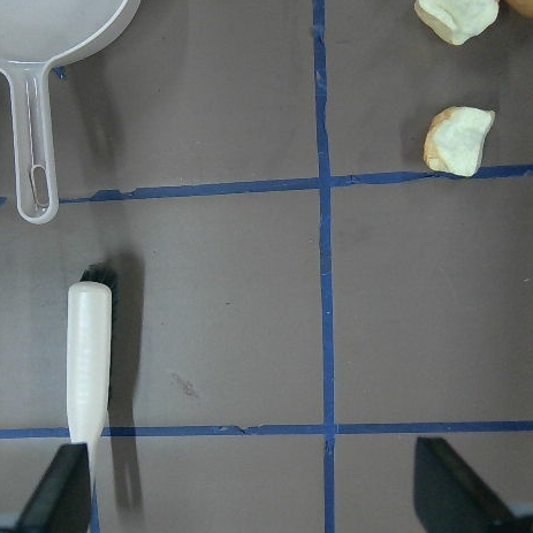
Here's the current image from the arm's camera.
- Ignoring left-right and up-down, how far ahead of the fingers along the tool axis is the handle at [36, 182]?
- around 28.6 cm
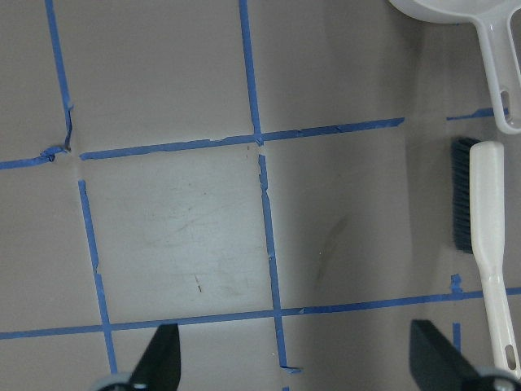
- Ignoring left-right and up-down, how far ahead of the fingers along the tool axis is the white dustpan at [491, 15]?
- around 26.1 cm
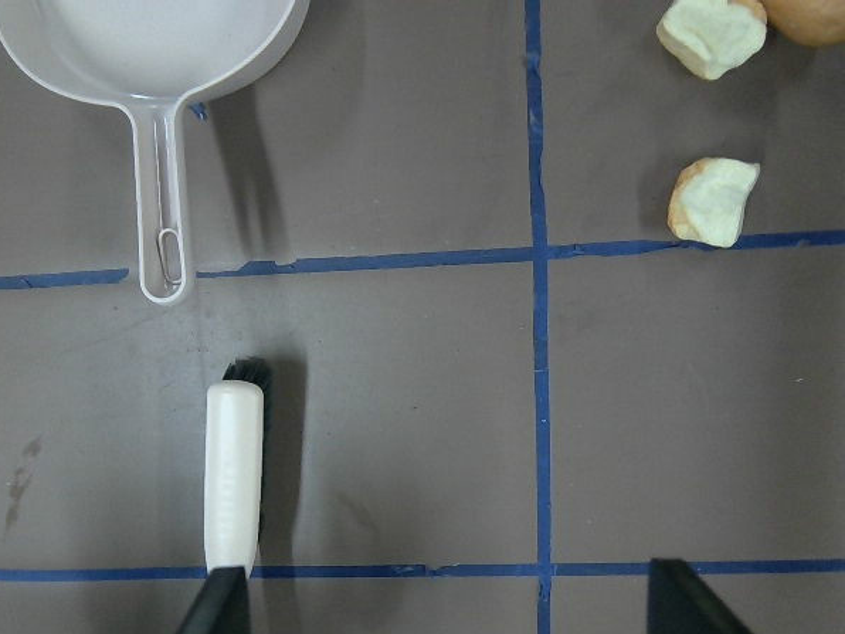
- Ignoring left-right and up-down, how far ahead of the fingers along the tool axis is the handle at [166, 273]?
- around 26.8 cm
